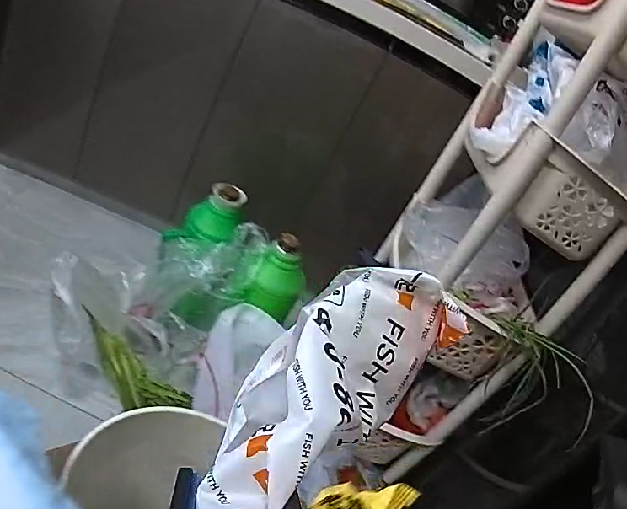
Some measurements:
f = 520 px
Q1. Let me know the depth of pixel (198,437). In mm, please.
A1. About 431 millimetres

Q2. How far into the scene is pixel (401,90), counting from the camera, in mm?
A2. About 1122 millimetres

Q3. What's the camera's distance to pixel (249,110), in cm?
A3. About 119.2 centimetres

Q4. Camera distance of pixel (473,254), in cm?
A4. About 72.5 centimetres

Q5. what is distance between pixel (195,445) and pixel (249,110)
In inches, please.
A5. About 36.0 inches

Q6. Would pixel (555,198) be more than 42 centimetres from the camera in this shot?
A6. Yep

